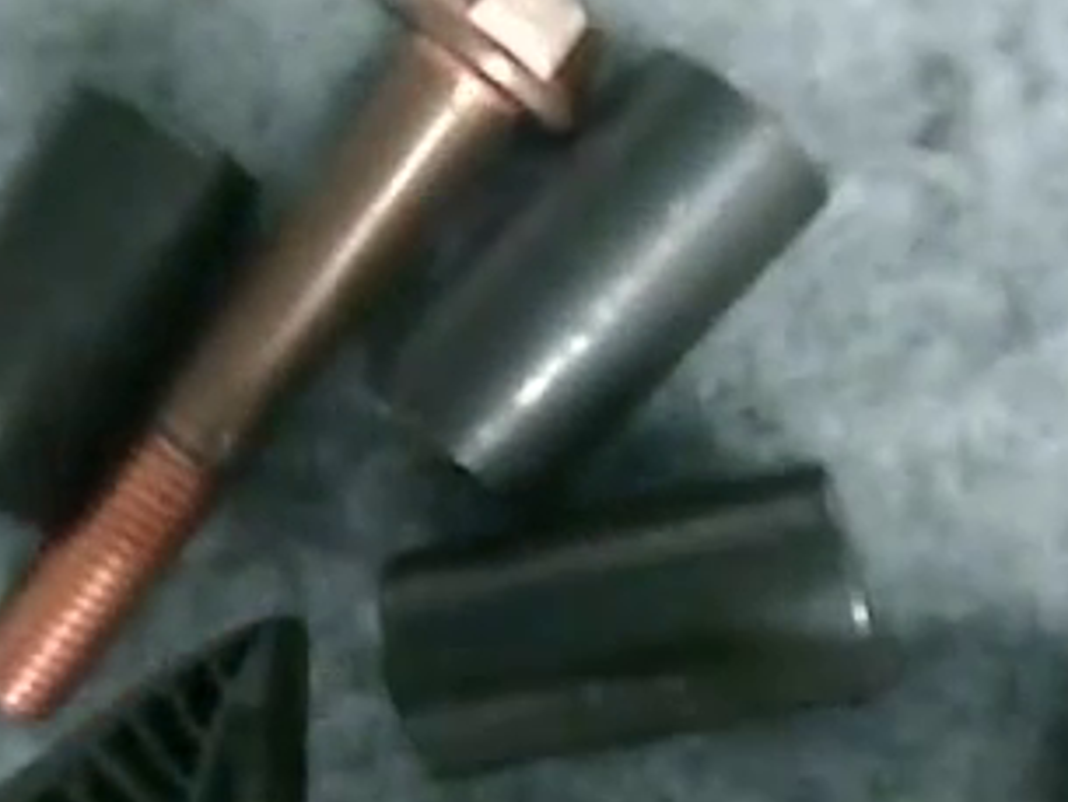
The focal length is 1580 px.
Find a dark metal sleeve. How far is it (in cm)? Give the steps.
Pixel: (698, 607)
Edges: (385, 675), (855, 576)
Span in pixels = √((855 - 385)² + (675 - 576)²) = 480 px
Real span ≈ 3.4 cm
Depth = focal length · real span / span in pixels = 1580 · 3.4 / 480 = 11.2 cm
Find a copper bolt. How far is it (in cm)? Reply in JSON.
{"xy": [498, 40], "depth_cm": 11.8}
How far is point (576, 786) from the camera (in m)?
0.12
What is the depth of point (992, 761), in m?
0.12
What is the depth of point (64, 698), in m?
0.13
